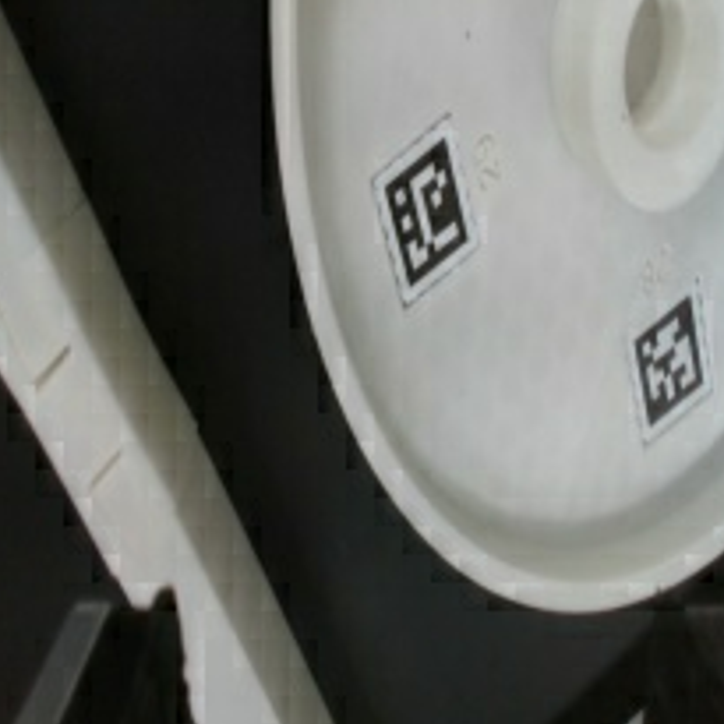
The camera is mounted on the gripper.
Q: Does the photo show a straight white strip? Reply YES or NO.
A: YES.
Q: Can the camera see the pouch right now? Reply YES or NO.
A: NO.
